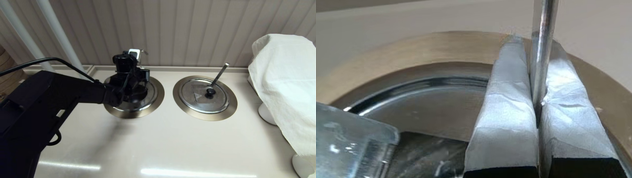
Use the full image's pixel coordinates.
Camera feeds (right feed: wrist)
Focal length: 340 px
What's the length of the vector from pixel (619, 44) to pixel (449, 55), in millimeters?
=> Roughly 126 mm.
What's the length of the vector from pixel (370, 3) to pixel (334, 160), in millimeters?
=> Roughly 152 mm.
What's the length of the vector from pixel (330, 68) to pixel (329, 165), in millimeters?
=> Roughly 113 mm.
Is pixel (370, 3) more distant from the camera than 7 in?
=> yep
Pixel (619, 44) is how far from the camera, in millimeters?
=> Depth: 247 mm.
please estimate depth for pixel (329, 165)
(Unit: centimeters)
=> Roughly 16.2 cm from the viewpoint.
